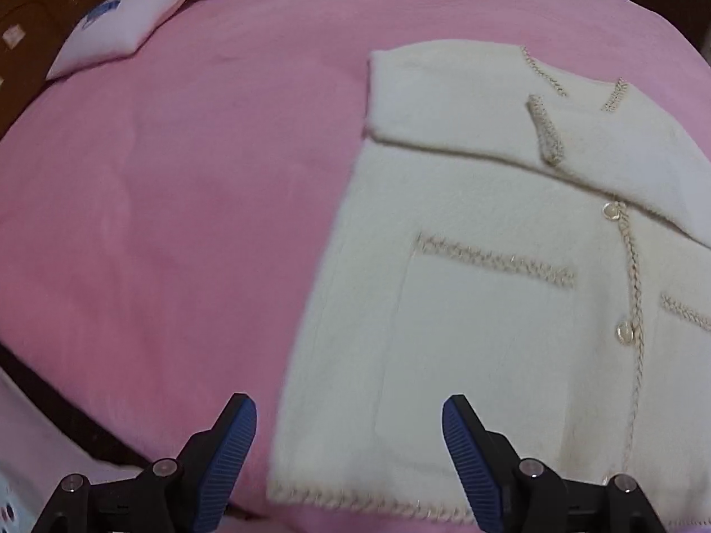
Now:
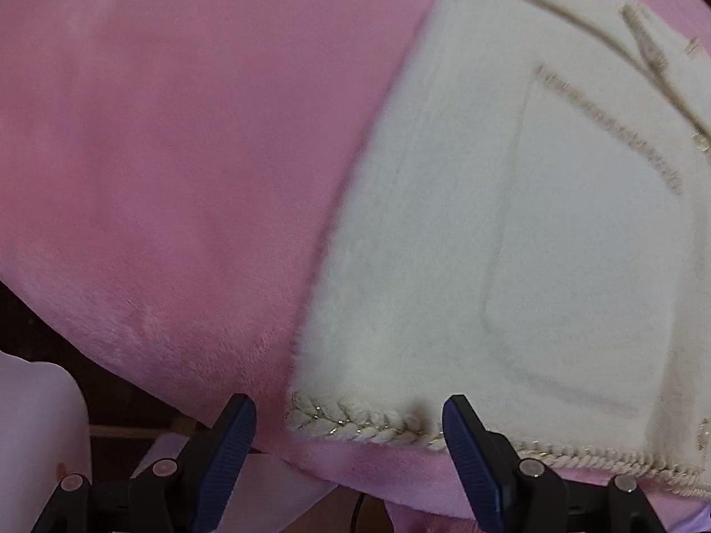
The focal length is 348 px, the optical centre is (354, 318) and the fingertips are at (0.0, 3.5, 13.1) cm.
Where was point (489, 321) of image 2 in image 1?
[378, 434]
